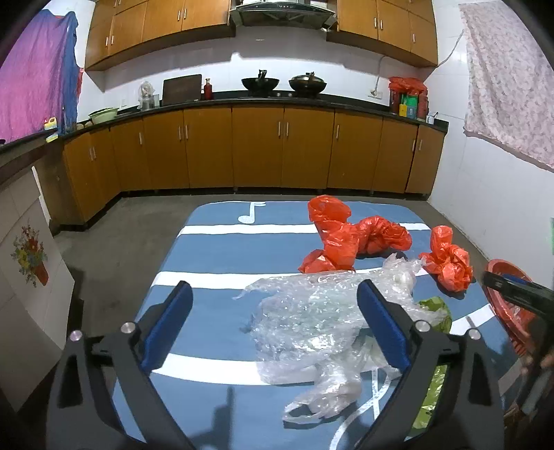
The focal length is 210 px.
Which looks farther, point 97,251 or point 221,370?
point 97,251

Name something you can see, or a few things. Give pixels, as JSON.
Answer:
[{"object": "crumpled clear plastic wrap", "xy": [312, 312]}]

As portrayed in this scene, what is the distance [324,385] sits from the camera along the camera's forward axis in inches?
5.23

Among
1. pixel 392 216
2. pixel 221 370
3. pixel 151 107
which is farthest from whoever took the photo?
pixel 151 107

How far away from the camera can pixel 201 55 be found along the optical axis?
1.480 metres

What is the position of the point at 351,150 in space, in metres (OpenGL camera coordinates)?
(0.599, 0.604, -1.539)

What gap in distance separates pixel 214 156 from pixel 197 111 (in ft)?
1.258

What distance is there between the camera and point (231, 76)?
163.5 centimetres

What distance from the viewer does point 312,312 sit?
16.1 centimetres

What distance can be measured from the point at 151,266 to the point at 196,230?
824mm

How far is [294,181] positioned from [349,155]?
50.1 cm

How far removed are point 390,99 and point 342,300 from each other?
7.750 feet

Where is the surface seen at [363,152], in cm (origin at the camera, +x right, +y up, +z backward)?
(70.7, 59.4, -154.8)

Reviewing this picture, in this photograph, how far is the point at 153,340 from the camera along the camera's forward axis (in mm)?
61

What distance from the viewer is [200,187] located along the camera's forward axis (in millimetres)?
1663

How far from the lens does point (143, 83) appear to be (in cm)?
137.0

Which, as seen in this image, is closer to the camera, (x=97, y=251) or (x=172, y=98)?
(x=97, y=251)

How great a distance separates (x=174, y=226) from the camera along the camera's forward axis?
131.7 centimetres
